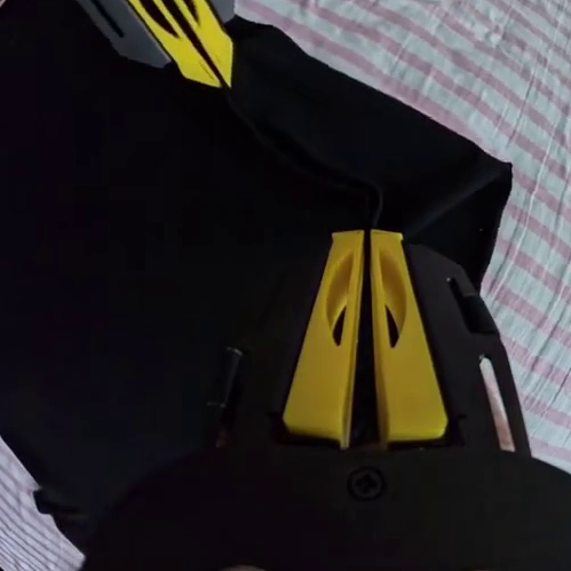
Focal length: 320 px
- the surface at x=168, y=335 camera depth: 30.0 cm
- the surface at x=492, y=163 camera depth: 24.3 cm
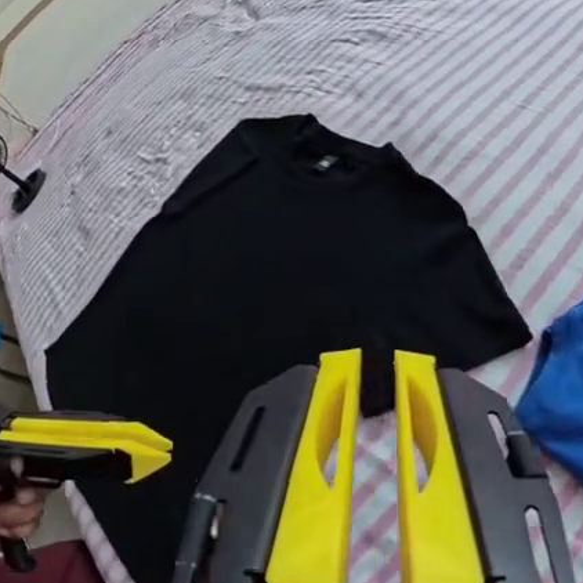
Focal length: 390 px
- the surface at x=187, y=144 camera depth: 101.4 cm
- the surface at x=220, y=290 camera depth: 66.2 cm
